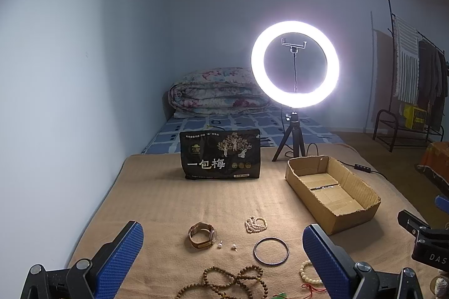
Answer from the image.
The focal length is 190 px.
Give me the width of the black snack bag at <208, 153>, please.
140 millimetres
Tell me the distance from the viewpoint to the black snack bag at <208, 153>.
566 millimetres
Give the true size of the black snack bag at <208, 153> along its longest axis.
234 millimetres
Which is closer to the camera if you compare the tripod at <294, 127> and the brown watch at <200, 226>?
The brown watch
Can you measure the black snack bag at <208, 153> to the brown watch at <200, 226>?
234 millimetres
